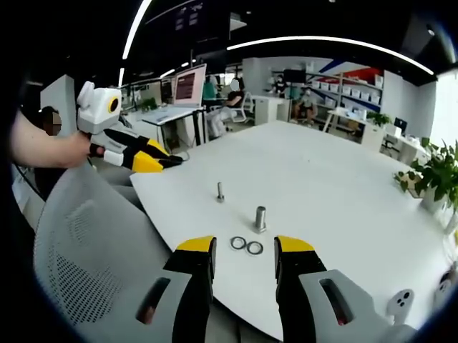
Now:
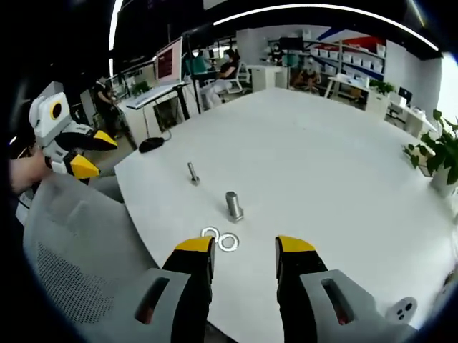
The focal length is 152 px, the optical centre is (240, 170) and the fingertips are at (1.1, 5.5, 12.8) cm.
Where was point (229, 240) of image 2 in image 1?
[254, 247]
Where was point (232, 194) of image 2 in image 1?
[262, 209]
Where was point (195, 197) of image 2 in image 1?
[221, 212]
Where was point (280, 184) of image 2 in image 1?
[292, 205]
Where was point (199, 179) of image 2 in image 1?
[224, 198]
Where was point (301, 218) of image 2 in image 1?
[311, 231]
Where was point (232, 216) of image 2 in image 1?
[257, 228]
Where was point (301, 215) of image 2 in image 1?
[310, 229]
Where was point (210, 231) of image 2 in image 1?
[237, 240]
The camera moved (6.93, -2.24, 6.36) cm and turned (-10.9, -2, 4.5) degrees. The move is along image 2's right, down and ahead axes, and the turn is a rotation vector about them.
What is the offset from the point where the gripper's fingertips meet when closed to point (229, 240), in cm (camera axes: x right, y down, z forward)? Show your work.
Match in image 1: (254, 247)
Lens distortion: too large to triangulate
Depth: about 24.0 cm
Right of the camera: about -1.9 cm
Down from the camera: about 11.9 cm
From the fingertips = (right, down, depth) - fingertips = (-1.9, 11.9, 24.0) - (1.1, 5.5, 12.8) = (-3.0, 6.4, 11.2) cm
Between the fingers? no
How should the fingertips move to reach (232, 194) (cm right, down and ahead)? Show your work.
Match in image 1: (262, 209)
Lens distortion: small
With the camera's turn undone = (262, 209) rotated by (10.9, 2, -4.5) degrees = (269, 177)
Parallax in x = 269 - 232 = 37 px
Pixels from centre = 269 - 240 = 29 px
Depth = (focal length * move right - pixels from centre * move ahead) / parallax = (152 * 6.93 - 29 * 6.36) / 37 = (1053.36 - 184.44) / 37 = 868.92 / 37 = 23.5 cm
Right of the camera = (x - centre x) * depth / focal length = (232 - 240) * 23.5 / 152 = -1.2 cm
Down from the camera = (y - centre y) * depth / focal length = (194 - 170) * 23.5 / 152 = 3.7 cm
From the fingertips = (right, down, depth) - fingertips = (-1.2, 3.7, 23.5) - (1.1, 5.5, 12.8) = (-2.3, -1.8, 10.7) cm
Between the fingers? no
